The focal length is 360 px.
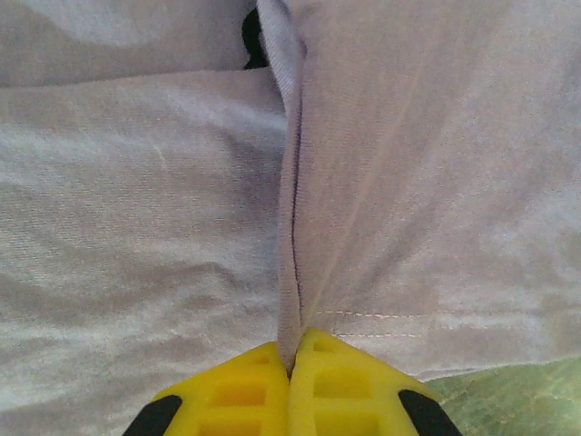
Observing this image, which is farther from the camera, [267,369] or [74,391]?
[74,391]

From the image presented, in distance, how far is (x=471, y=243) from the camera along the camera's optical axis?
0.426ft

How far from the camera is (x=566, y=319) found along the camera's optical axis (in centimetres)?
16.4

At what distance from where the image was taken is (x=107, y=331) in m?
0.097

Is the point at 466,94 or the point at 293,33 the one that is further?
the point at 466,94

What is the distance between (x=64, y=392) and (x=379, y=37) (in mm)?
132

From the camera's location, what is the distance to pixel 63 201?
85 millimetres

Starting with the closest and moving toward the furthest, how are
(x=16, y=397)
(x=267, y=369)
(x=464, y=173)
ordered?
(x=267, y=369)
(x=16, y=397)
(x=464, y=173)

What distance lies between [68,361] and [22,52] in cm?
7.8

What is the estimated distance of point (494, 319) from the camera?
5.94 inches

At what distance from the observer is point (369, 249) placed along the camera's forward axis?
0.370 ft

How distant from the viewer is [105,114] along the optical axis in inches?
3.29

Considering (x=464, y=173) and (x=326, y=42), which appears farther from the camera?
(x=464, y=173)

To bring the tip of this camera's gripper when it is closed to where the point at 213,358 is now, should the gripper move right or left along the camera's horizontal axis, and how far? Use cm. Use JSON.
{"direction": "left", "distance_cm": 2.4}

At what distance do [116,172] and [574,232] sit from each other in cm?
17.1

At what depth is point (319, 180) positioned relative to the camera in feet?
0.308

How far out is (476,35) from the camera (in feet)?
0.355

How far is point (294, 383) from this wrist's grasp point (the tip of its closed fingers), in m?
0.027

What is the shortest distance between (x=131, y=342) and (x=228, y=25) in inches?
3.54

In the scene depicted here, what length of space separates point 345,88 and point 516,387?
0.683 ft

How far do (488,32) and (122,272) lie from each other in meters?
0.129

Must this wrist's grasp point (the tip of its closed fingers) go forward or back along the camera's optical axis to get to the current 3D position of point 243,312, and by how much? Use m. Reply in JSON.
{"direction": "forward", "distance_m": 0.018}

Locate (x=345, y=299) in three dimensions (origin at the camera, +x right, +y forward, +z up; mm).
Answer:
(19, 116, -26)

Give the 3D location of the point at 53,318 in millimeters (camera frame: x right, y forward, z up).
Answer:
(-59, 90, -25)

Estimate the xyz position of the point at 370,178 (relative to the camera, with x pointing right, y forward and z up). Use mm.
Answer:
(25, 103, 12)

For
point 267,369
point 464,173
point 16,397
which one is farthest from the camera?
point 464,173

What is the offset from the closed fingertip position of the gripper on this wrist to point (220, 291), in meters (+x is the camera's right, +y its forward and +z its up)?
(-0.021, 0.013, 0.013)
